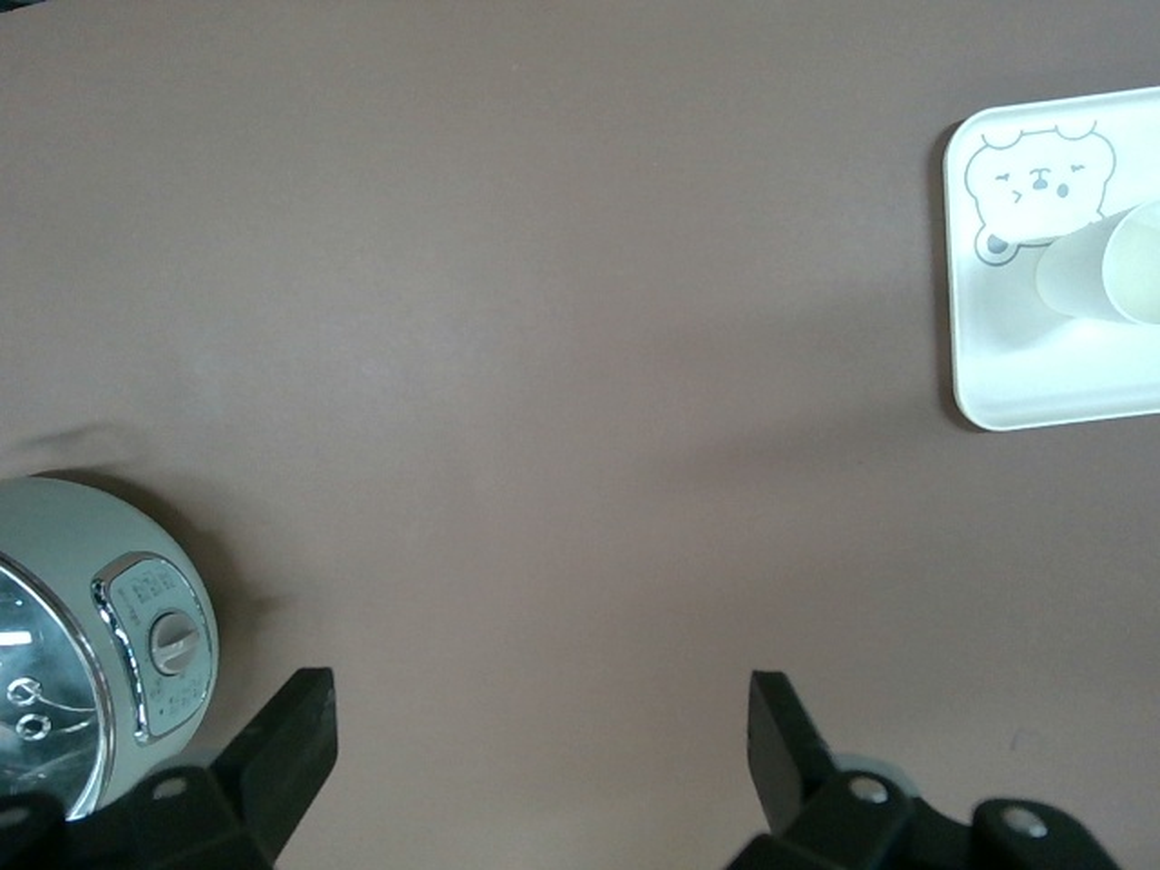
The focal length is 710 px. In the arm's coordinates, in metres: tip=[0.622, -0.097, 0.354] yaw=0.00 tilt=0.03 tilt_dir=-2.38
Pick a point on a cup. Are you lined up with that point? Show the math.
Cup: at (1097, 270)
Spot straight below the gripper: (582, 474)
Gap right in the picture ~ 0.313 m
Gap up in the picture ~ 0.129 m
Picture right, in the arm's axes = (cos(yaw), sin(yaw)) = (cos(0.00), sin(0.00)) = (1.000, 0.000)
Picture up, in the arm's axes = (-sin(yaw), cos(yaw)) = (0.000, 1.000)
Move = gap right * picture right + gap up * picture up = 0.313 * (1.000, 0.000) + 0.129 * (0.000, 1.000) = (0.313, 0.129) m
New position = tip + move = (0.622, -0.097) + (0.313, 0.129) = (0.935, 0.032) m
Distance to move = sqrt(0.313**2 + 0.129**2) = 0.339 m
Lined up (within 0.02 m)? 0.339 >= 0.02, so no
